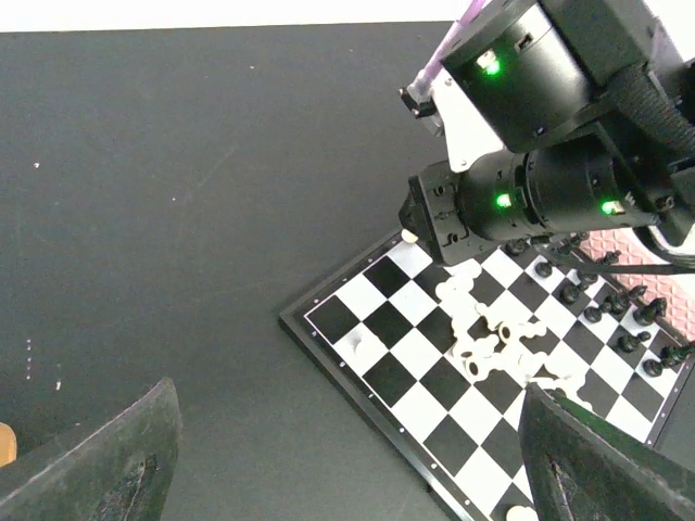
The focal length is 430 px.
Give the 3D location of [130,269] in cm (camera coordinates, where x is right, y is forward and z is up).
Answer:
(-17.6, 34.1, -0.5)

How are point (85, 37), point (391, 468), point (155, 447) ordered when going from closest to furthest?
point (155, 447) < point (391, 468) < point (85, 37)

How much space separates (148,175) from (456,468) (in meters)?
0.358

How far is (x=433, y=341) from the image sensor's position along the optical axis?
1.132ft

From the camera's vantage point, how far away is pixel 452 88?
0.270 meters

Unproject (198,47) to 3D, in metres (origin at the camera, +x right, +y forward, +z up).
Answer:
(-0.179, 0.499, 0.255)

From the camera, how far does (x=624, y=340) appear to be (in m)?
0.377

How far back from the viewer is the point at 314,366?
33.1 centimetres

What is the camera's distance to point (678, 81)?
0.169 meters

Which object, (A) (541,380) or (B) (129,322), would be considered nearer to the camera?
(B) (129,322)

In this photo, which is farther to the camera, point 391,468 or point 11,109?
point 11,109

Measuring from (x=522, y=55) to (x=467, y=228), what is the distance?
125 millimetres

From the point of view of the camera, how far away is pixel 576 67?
0.553 ft

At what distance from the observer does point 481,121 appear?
0.273 meters

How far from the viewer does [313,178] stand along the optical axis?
42.9cm

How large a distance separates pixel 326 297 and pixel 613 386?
25.4 centimetres

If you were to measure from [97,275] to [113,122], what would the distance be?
0.567 ft
